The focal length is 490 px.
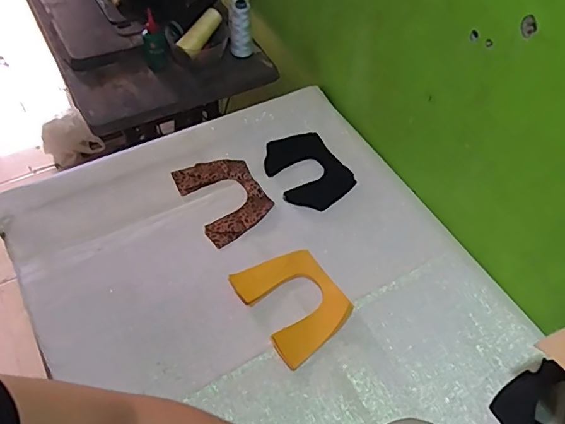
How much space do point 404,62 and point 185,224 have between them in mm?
421

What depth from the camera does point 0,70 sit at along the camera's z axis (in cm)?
223.6

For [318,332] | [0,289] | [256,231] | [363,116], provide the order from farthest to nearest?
1. [0,289]
2. [363,116]
3. [256,231]
4. [318,332]

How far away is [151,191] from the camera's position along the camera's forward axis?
807 millimetres

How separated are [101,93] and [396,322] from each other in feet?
2.249

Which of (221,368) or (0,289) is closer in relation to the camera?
(221,368)

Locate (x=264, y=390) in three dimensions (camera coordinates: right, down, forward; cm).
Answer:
(-2.3, 22.6, 62.6)

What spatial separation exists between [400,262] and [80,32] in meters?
0.838

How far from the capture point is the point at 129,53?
1004mm

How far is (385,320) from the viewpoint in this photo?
0.690m

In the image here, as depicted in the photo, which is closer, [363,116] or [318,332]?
[318,332]

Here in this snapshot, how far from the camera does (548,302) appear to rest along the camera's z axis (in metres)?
0.650

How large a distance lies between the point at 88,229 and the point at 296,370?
381mm

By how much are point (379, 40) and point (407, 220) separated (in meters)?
0.291

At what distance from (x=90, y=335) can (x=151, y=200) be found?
23.7 cm

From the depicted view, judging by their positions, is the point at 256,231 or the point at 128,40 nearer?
the point at 256,231

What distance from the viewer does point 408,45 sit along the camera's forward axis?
72.8 cm

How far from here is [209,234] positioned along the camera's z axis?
765 mm

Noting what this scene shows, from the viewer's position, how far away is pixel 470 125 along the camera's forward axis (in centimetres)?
67.3

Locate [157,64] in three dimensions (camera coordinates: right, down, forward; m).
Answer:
(-0.252, -0.299, 0.999)

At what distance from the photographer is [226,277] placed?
71.1 centimetres

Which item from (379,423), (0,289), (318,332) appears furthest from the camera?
(0,289)

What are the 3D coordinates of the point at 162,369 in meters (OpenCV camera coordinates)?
(-0.154, 0.202, 0.634)
